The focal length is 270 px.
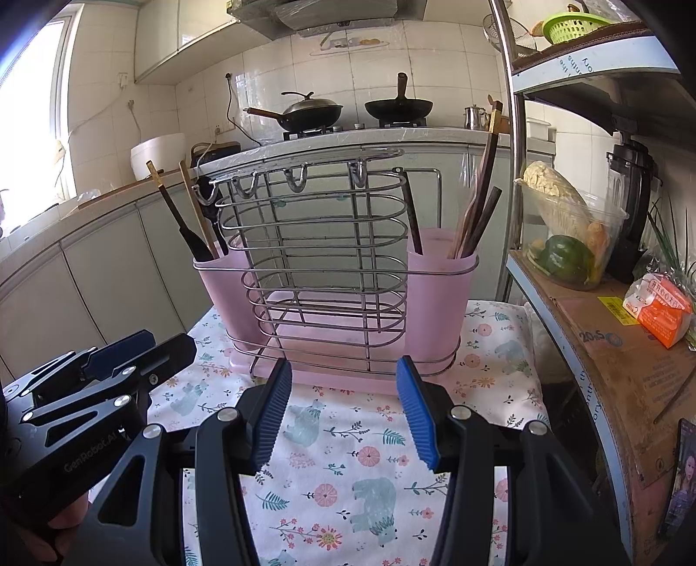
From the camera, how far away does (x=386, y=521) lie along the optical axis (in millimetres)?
159

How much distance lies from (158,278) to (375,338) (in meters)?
0.946

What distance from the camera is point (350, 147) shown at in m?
0.872

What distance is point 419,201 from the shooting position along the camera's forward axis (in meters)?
0.941

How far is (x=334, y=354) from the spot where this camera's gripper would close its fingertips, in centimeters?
16.3

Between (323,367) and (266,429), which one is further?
(323,367)

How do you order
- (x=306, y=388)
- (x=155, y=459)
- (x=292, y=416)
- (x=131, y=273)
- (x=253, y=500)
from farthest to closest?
(x=131, y=273) → (x=306, y=388) → (x=292, y=416) → (x=253, y=500) → (x=155, y=459)

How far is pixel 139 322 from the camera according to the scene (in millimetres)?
755

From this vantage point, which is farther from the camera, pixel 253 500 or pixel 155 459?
pixel 253 500

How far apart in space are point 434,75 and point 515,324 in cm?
146.5

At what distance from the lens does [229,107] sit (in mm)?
1282

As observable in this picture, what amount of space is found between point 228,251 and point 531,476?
275mm

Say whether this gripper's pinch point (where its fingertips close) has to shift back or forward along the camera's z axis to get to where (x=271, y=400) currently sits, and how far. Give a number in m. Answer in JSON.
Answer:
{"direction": "back", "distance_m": 0.038}

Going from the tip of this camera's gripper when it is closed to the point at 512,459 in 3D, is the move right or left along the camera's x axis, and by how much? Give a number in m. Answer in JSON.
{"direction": "right", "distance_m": 0.051}

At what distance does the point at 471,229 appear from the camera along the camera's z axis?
0.189m

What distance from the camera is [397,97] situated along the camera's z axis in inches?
33.33

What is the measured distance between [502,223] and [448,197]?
9.99 inches

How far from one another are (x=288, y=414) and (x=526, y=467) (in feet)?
0.835

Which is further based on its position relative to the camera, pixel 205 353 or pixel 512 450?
pixel 205 353

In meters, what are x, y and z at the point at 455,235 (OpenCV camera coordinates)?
(0.092, -0.051, 0.209)

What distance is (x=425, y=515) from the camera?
0.157 metres

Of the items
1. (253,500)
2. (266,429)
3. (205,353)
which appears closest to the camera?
(266,429)

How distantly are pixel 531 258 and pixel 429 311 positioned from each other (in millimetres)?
373

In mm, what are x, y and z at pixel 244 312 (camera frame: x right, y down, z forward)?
(-111, 17, 276)

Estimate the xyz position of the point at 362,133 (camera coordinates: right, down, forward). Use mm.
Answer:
(58, -581, 831)

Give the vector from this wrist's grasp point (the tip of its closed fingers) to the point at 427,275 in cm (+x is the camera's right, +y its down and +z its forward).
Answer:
(5.7, -5.2, 5.7)

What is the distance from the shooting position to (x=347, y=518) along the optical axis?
166 millimetres
